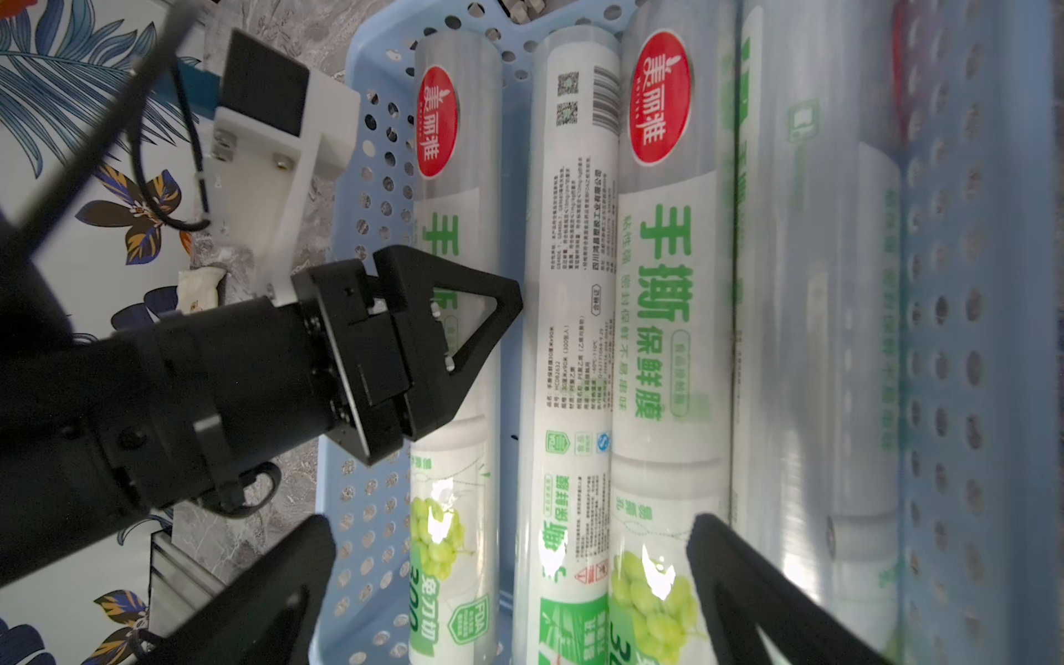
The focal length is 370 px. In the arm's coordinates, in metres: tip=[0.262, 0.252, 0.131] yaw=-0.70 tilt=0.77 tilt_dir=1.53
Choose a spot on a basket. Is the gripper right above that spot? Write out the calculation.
Basket: at (373, 512)
Going straight down, the gripper lands at: (613, 472)
Gap right in the image ≈ -0.149 m
Gap up in the image ≈ -0.039 m
Image right, in the arm's axes = (cos(yaw), sin(yaw)) = (cos(-0.70), sin(-0.70)) = (0.765, -0.644)
Image up, in the arm's axes = (-sin(yaw), cos(yaw)) = (0.644, 0.765)
Move = gap right × image right + gap up × image up = -0.149 × (0.765, -0.644) + (-0.039) × (0.644, 0.765) = (-0.139, 0.066) m
New position = tip + move = (0.262, 0.252) + (-0.139, 0.066) = (0.123, 0.318) m
Distance to move = √((-0.139)² + 0.066²) = 0.154 m
Lined up (within 0.02 m)? 0.154 ≥ 0.02, so no
